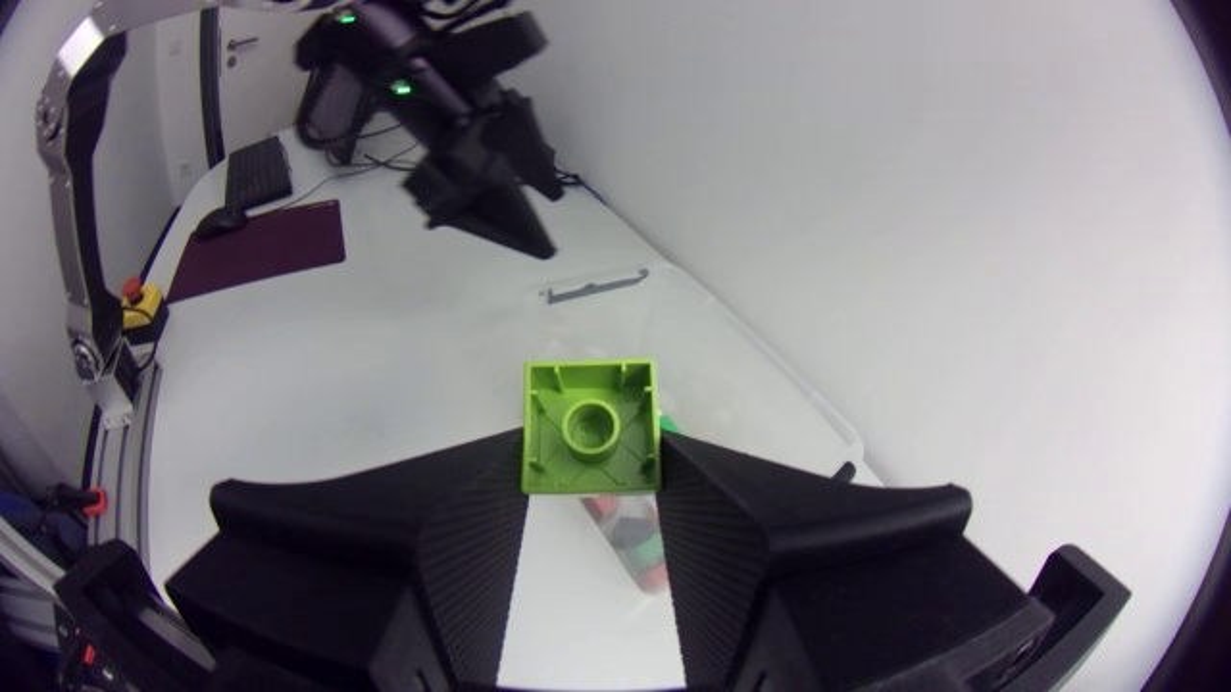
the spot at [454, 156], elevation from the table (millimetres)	322
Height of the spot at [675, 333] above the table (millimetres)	121
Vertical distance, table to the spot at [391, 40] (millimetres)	379
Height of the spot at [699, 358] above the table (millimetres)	120
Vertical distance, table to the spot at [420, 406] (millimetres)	0
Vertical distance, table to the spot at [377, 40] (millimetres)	379
